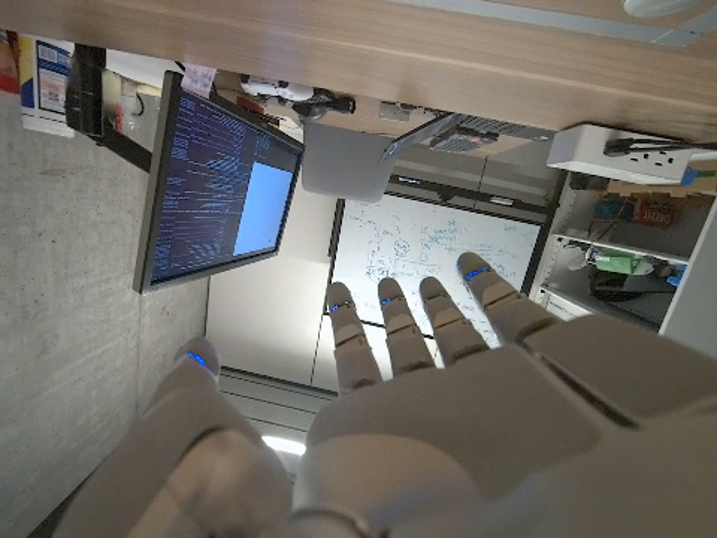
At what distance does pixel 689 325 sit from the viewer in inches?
50.56

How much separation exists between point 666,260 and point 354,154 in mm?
1338

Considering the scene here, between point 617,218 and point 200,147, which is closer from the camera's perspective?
point 200,147

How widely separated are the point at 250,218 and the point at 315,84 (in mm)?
515

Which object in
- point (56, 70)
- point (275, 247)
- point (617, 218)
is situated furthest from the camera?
point (617, 218)

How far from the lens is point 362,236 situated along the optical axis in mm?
2080

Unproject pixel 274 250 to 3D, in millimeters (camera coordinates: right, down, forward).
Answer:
(-309, -60, 1184)

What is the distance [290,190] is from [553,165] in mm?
833

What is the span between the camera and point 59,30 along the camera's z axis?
466 millimetres

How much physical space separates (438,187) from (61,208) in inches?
69.03

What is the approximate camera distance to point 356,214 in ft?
6.753

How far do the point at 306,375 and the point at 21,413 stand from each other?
1703mm

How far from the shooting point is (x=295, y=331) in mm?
2488

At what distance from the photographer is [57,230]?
111.4 centimetres

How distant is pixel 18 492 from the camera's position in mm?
1076

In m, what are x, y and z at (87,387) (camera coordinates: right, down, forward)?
(-1.194, 0.480, 1.354)

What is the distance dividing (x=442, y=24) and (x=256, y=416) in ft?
7.365

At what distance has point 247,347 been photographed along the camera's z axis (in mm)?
2531

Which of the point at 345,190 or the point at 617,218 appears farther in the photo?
the point at 617,218

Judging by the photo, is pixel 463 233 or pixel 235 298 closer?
pixel 463 233

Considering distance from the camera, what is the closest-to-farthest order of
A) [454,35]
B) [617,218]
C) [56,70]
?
[454,35] < [56,70] < [617,218]

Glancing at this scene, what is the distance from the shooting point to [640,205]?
182.9 centimetres

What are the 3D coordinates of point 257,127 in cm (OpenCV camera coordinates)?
(-25.1, -31.8, 81.6)
